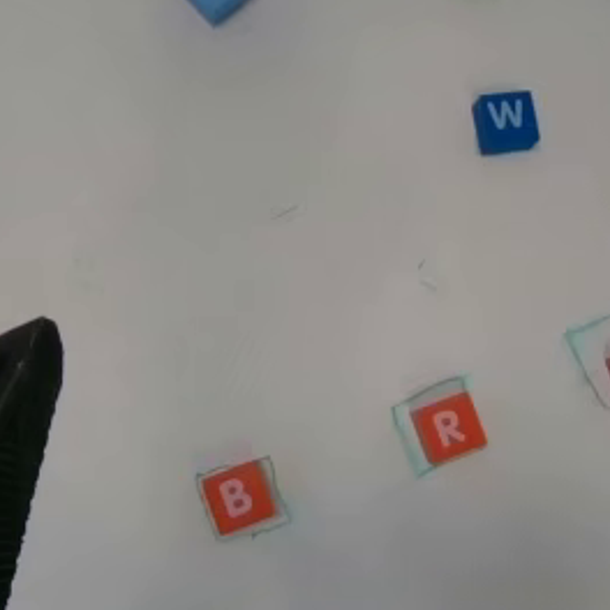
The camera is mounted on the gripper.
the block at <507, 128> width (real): 32 millimeters.
